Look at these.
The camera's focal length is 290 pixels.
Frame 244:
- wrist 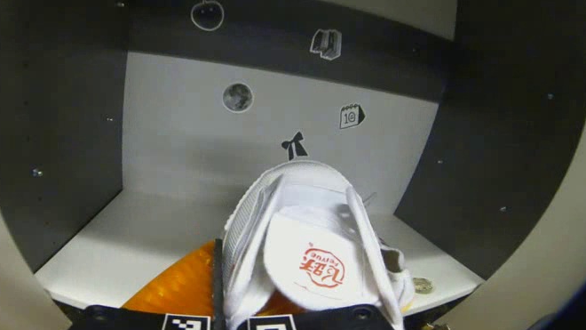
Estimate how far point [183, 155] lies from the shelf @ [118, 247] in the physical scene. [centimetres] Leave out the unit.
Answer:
17.6
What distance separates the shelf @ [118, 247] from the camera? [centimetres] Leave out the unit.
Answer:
24.8
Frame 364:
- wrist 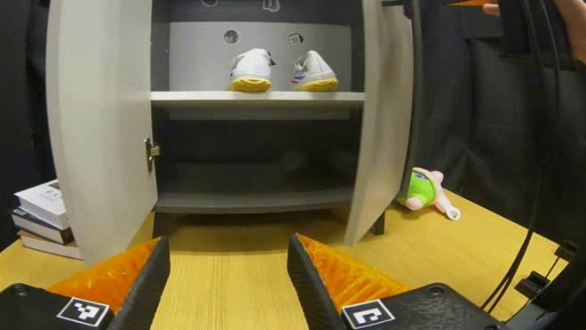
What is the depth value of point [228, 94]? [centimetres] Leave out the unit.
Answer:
40.0
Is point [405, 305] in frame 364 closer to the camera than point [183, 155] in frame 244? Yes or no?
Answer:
Yes
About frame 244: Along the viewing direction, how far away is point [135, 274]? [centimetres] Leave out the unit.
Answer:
22.0
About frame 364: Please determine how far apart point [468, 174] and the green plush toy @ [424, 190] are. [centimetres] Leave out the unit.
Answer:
73.7
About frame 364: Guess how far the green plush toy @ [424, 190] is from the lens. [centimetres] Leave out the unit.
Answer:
60.0
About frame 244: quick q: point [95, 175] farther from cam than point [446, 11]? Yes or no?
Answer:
No
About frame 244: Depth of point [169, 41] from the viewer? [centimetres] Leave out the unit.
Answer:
28.1
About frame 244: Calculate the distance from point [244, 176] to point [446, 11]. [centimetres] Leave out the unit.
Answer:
41.6
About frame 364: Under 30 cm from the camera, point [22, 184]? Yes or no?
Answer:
No
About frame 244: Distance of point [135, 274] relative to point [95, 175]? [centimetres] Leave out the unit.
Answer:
13.5
